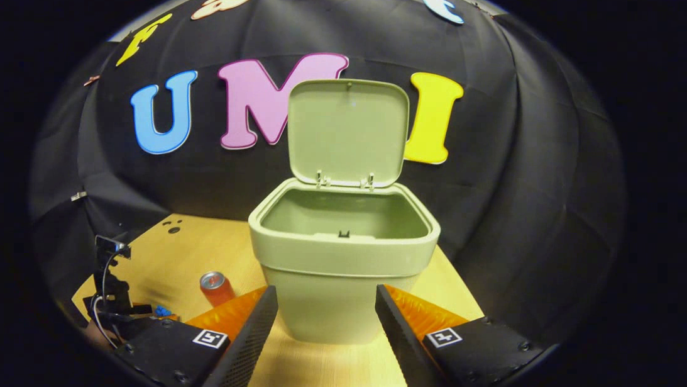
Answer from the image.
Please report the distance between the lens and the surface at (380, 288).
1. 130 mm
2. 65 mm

1

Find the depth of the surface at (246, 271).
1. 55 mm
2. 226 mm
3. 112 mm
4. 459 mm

4

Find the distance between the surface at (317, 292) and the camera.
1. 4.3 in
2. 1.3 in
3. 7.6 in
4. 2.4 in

3

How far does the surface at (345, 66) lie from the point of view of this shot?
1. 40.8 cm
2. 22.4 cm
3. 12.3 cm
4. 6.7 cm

1

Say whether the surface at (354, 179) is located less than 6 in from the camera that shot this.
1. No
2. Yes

1

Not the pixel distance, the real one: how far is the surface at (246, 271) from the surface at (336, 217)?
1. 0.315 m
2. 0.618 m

1

